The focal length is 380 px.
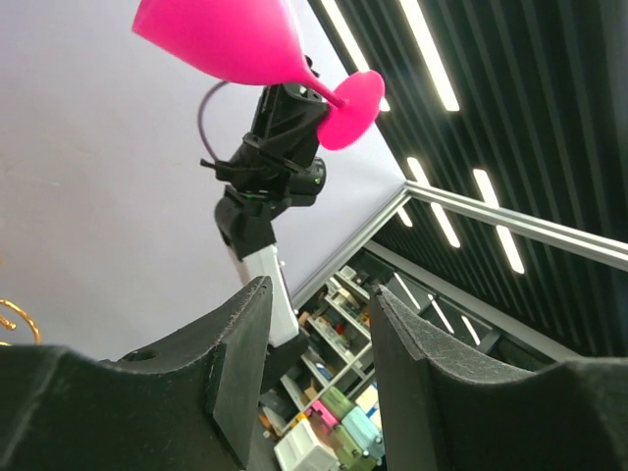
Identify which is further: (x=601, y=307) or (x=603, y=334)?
(x=603, y=334)

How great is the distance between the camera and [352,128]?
1.053 ft

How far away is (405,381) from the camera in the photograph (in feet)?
0.27

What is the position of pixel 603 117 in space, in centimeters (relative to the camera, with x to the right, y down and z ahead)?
(138.0, -59.2, 183.8)

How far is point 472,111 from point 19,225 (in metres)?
2.50

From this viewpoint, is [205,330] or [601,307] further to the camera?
[601,307]

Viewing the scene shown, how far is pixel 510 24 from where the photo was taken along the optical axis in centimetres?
180.4

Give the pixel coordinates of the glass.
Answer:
(224,39)

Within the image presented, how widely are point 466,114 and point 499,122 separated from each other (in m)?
0.22

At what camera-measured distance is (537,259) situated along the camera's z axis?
3147 mm

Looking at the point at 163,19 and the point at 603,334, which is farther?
the point at 603,334

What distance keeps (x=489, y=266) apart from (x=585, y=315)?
3.142ft

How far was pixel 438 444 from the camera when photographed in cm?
6.3

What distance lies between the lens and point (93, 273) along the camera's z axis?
75.3 cm

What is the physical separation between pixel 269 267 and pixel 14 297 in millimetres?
532

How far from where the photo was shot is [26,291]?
710 millimetres

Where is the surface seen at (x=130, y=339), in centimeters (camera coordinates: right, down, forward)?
(-41.4, 21.9, 83.3)

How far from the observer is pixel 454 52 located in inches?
89.71
